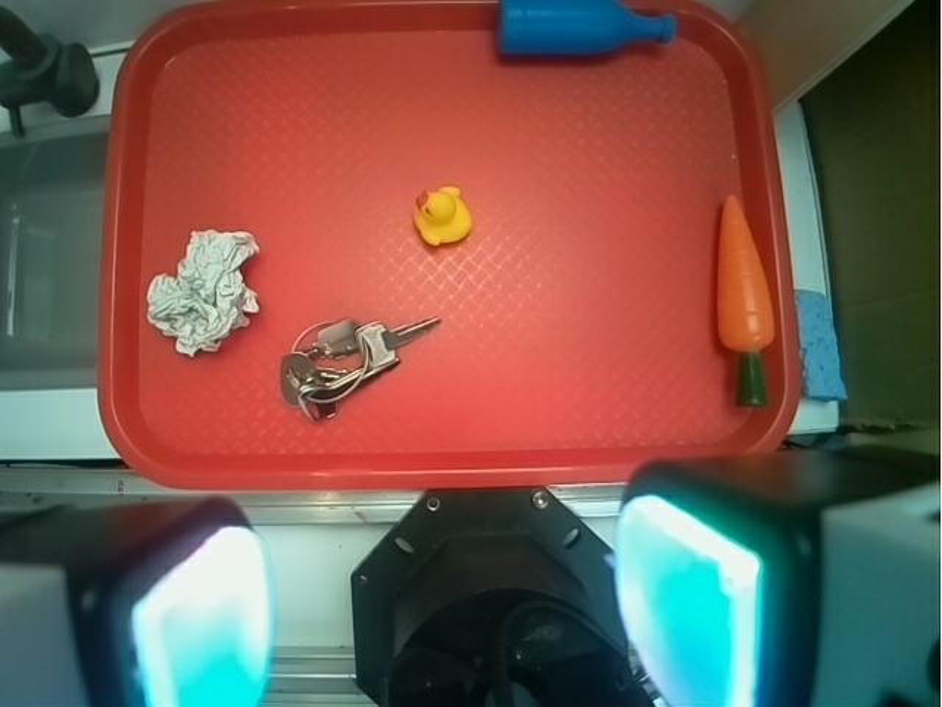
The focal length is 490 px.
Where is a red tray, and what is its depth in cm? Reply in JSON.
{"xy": [589, 429], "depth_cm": 28.9}
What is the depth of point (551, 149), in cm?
29.8
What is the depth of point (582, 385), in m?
0.290
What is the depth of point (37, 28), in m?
0.278
